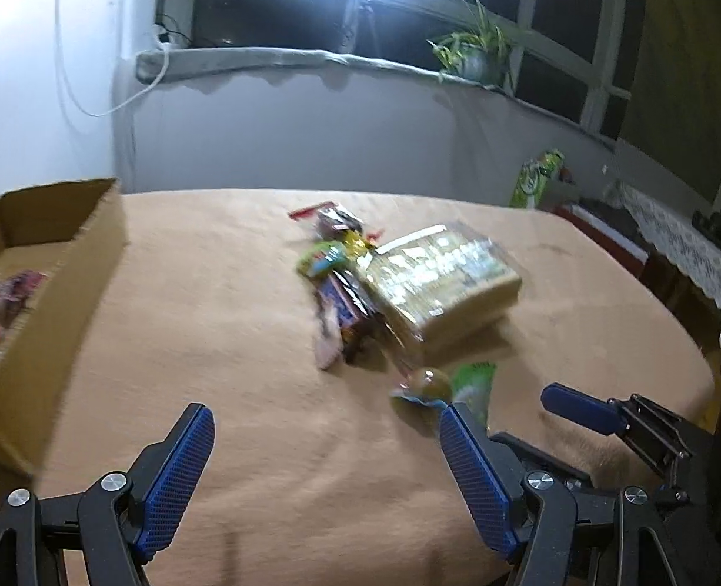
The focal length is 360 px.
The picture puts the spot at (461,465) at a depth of 0.093 m.
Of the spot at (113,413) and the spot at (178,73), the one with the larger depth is the spot at (178,73).
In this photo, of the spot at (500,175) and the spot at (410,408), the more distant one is the spot at (500,175).
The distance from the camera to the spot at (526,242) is 0.450 m.
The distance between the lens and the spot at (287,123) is 0.759 m.
